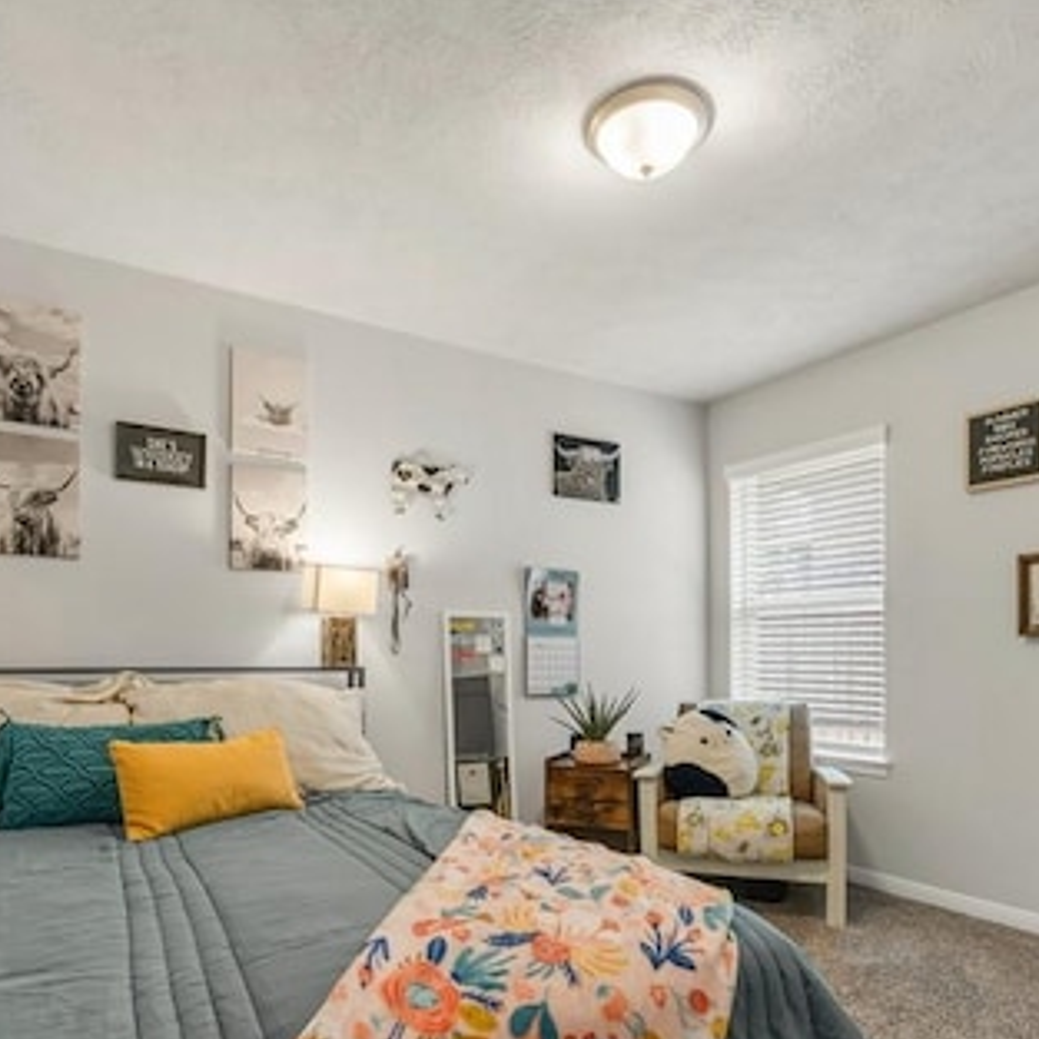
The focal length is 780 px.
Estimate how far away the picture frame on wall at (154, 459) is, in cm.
294.9
